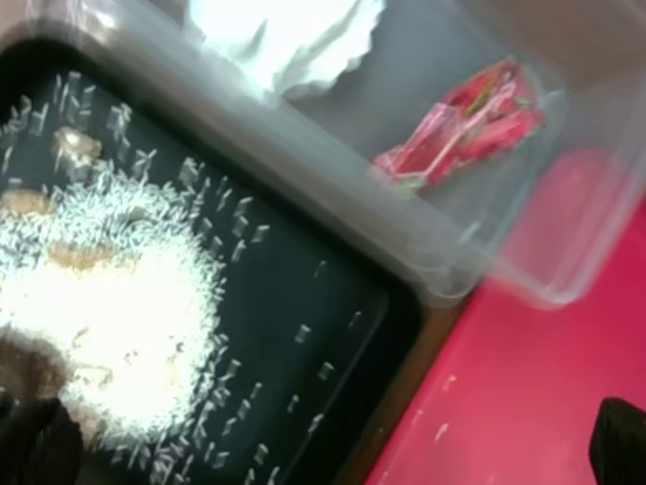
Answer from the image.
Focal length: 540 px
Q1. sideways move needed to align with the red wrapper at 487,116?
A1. 10.3 cm right

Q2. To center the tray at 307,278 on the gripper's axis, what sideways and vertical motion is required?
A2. 1.7 cm left and 10.0 cm down

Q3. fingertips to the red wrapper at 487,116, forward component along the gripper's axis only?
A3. 29.0 cm

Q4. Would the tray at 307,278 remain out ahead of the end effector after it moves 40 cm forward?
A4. nope

